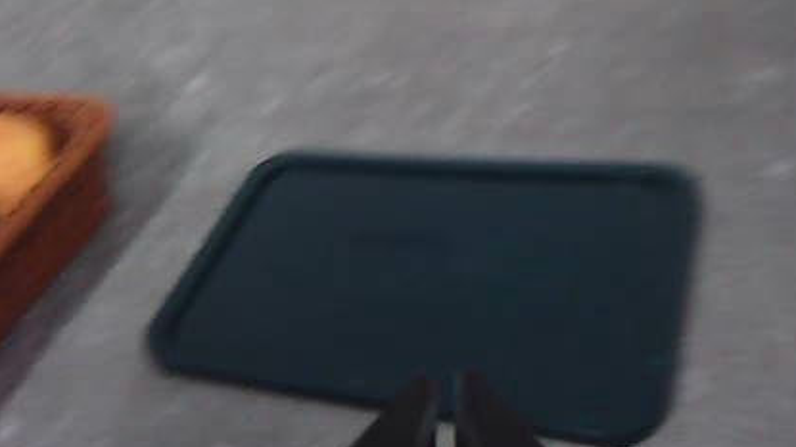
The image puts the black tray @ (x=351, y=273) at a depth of 46 cm.
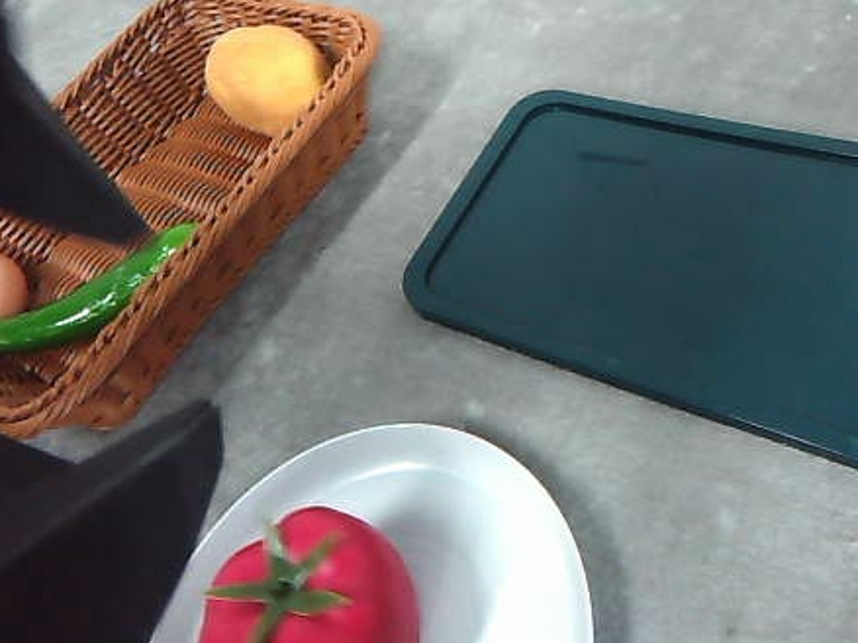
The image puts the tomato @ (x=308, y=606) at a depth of 30 cm.
